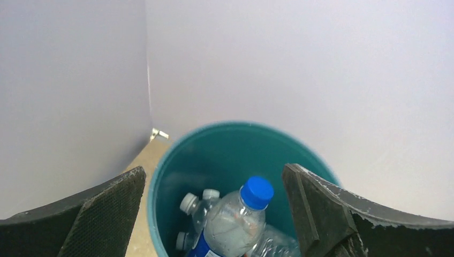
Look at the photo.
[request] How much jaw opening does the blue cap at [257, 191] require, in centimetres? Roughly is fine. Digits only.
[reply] 3
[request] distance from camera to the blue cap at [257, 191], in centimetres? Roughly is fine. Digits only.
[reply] 23
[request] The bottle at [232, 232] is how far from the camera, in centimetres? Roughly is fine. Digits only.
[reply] 26
